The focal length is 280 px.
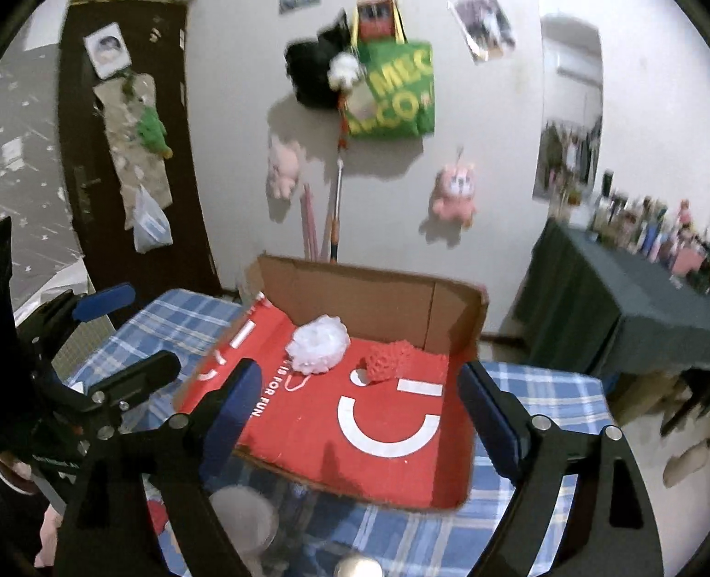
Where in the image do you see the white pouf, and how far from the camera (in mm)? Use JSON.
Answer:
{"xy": [319, 344], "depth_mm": 386}

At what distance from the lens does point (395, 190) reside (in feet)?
3.792

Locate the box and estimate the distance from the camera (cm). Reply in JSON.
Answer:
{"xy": [360, 297], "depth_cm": 42.9}

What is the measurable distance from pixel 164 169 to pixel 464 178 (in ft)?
4.733

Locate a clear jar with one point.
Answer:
(244, 512)

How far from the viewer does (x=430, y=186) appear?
110.2cm

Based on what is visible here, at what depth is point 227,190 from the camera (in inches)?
55.33

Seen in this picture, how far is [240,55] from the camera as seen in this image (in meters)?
0.955

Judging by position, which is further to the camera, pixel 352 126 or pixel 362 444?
pixel 352 126

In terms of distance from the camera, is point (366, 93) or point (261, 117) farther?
point (261, 117)

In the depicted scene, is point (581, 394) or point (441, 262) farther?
point (441, 262)

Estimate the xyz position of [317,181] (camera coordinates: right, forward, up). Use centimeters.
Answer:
(-17.2, 123.6, 49.1)

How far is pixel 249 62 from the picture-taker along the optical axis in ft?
3.185

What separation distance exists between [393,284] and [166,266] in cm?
145.1

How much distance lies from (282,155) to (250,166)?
10.23 inches

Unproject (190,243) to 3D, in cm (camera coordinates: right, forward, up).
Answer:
(-99.1, 149.5, 27.1)

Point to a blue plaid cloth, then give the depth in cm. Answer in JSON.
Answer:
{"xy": [534, 389], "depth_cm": 36.3}

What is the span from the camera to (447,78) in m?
0.831

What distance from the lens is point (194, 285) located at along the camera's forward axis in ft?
5.195

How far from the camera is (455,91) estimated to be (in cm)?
85.0

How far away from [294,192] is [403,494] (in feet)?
4.281
